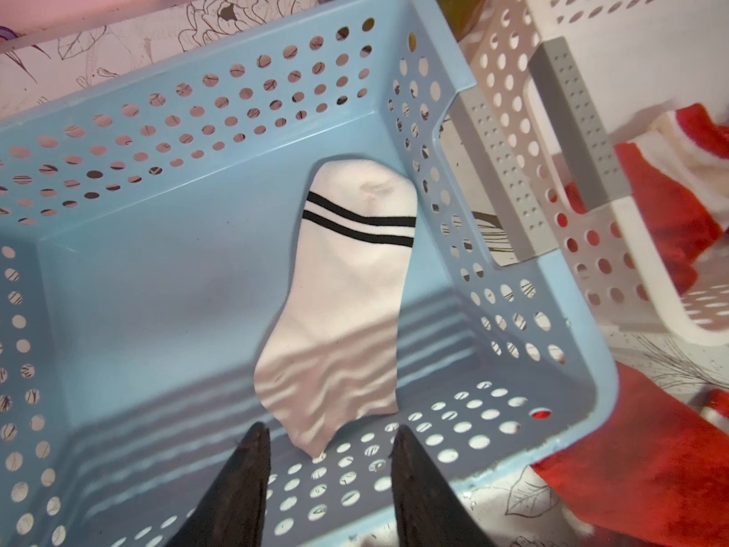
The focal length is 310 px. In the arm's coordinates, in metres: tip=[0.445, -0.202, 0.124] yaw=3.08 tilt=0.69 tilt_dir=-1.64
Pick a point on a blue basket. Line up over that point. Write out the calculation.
Blue basket: pixel (193, 118)
Where the gripper would land: (331, 391)
Gap right in the picture ≈ -0.079 m
Gap up in the picture ≈ 0.147 m
Picture right, in the arm's axes = (cos(yaw), sin(yaw)) = (cos(3.08), sin(3.08)) = (-0.998, 0.062)
Picture up, in the arm's axes = (-sin(yaw), cos(yaw)) = (-0.062, -0.998)
Move = gap right × picture right + gap up × picture up = -0.079 × (-0.998, 0.062) + 0.147 × (-0.062, -0.998) = (0.070, -0.152) m
Goal = tip + move = (0.445, -0.202) + (0.070, -0.152) = (0.515, -0.354) m
Length of the move = √(0.070² + (-0.152)²) = 0.167 m
Lined up already (within 0.02 m)? 0.167 ≥ 0.02, so no
